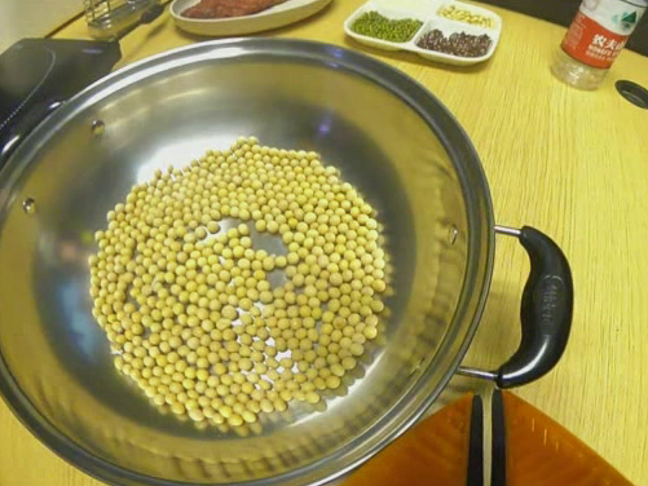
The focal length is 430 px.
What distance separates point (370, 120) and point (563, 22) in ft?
1.37

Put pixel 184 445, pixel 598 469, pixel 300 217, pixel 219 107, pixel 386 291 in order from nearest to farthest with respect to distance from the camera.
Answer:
pixel 598 469 < pixel 184 445 < pixel 386 291 < pixel 300 217 < pixel 219 107

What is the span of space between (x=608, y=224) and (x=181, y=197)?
0.28m

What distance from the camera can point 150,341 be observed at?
0.20 m

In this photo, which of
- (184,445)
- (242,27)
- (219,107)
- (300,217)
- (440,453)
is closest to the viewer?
(440,453)

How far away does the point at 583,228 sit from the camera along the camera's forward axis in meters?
0.23

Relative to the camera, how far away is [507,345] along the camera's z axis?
193 millimetres

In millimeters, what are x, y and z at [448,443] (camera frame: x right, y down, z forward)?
(30, 66, 103)

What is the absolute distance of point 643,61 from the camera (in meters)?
0.37

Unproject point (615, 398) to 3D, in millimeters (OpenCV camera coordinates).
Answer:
(145, 100, 167)

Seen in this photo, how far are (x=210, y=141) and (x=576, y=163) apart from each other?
26.8 centimetres

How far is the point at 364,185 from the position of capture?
0.23 m

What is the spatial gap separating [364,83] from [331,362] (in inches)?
6.61

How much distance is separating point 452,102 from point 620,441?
0.31m

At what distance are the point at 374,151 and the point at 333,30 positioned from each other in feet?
0.87

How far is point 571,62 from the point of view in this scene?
12.45 inches

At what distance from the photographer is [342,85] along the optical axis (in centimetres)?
23.1

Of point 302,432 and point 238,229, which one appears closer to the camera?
point 302,432

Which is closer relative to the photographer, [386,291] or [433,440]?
[433,440]

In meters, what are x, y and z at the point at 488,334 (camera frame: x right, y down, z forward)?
(0.083, 0.055, 0.199)

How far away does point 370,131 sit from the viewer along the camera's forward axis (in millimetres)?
227

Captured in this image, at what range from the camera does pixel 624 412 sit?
161mm

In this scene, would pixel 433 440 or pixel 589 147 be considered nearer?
pixel 433 440
